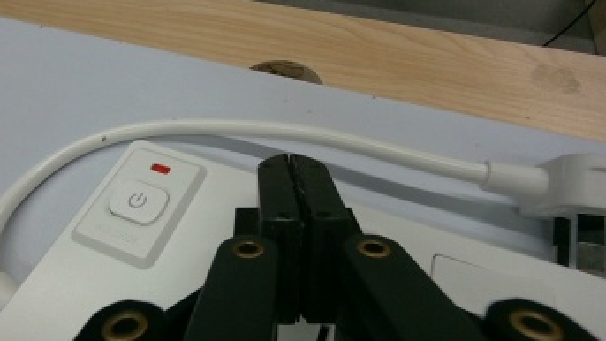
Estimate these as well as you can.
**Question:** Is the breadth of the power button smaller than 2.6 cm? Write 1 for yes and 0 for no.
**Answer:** 1

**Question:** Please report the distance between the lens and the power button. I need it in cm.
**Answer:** 12.0

